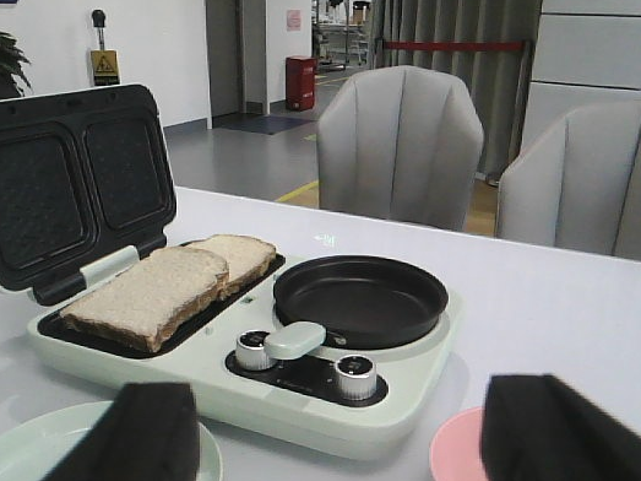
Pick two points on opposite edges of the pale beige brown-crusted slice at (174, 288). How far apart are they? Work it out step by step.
Actual size: about 13.2 cm
Edges: (100, 335), (223, 259)
Apparent size = sqrt((223 - 100)^2 + (335 - 259)^2) = 145 px
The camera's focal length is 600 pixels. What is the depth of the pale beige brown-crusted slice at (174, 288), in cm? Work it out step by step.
Distance = focal length * actual size / apparent size = 600 * 13.2 / 145 = 54.6 cm
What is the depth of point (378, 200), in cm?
186.7
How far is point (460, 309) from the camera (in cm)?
57.4
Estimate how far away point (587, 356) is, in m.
0.61
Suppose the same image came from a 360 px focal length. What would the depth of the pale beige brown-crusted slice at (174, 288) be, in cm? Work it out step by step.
Distance = focal length * actual size / apparent size = 360 * 13.2 / 145 = 32.8 cm
